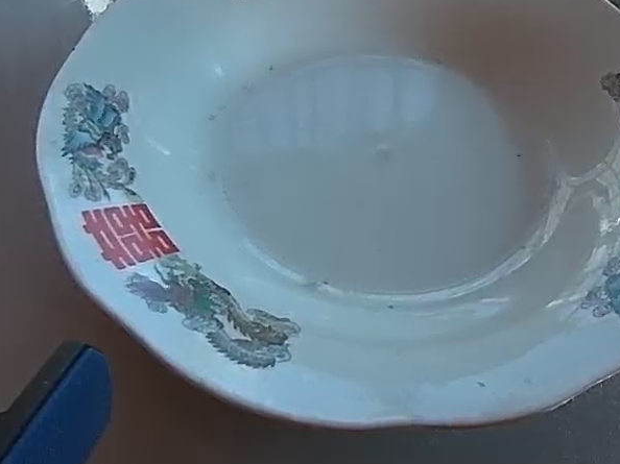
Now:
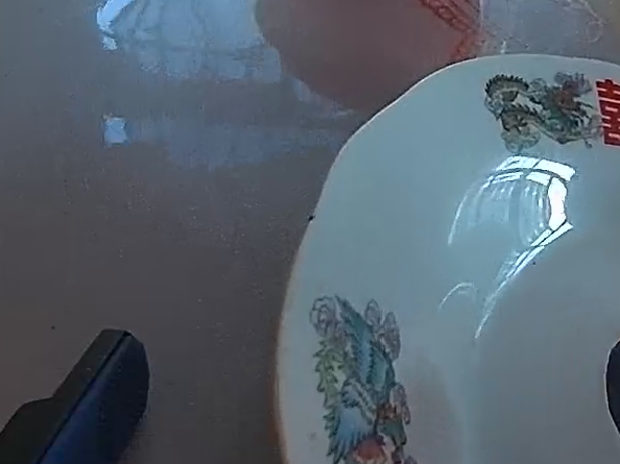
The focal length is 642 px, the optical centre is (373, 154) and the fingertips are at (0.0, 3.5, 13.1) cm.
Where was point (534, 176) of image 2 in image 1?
[261, 11]
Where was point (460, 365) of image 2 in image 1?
[196, 129]
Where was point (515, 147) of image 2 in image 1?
out of view
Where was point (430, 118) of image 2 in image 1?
out of view
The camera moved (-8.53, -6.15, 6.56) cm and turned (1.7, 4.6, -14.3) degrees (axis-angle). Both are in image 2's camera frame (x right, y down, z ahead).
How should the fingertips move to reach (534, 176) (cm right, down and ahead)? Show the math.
Match in image 1: (261, 11)
Lens distortion: small
Without the rotation = (261, 11) rotated by (-1.7, -4.6, 14.3) degrees = (246, -1)
Shift in x = 246 - 534 = -288 px
Pixels from centre = 246 - 373 = -127 px
Depth = (focal length * move right - pixels from centre * move ahead) / shift = (642 * (-8.53) - (-127) * 6.56) / (-288) = (-5476.26 - (-833.12)) / (-288) = -4643.14 / (-288) = 16.1 cm
Right of the camera = (x - centre x) * depth / focal length = (534 - 373) * 16.1 / 642 = 4.0 cm
Down from the camera = (y - centre y) * depth / focal length = (176 - 154) * 16.1 / 642 = 0.6 cm
Offset = (right, down, depth) - fingertips = (4.0, 0.6, 16.1) - (0.0, 3.5, 13.1) = (4.0, -2.9, 3.0) cm
Would the fingertips close on that exact spot? no
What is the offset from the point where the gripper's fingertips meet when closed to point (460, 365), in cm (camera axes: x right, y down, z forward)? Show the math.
Match in image 1: (196, 129)
Lens distortion: small
Without the rotation = (196, 129) rotated by (-1.7, -4.6, 14.3) degrees = (150, 97)
Shift in x = 150 - 460 = -310 px
Pixels from centre = 150 - 373 = -223 px
Depth = (focal length * move right - pixels from centre * move ahead) / shift = (642 * (-8.53) - (-223) * 6.56) / (-310) = (-5476.26 - (-1462.88)) / (-310) = -4013.38 / (-310) = 12.9 cm
Right of the camera: about 1.8 cm
Down from the camera: about 4.5 cm
Offset = (right, down, depth) - fingertips = (1.8, 4.5, 12.9) - (0.0, 3.5, 13.1) = (1.8, 1.0, -0.2) cm
Would the fingertips close on that exact spot? yes
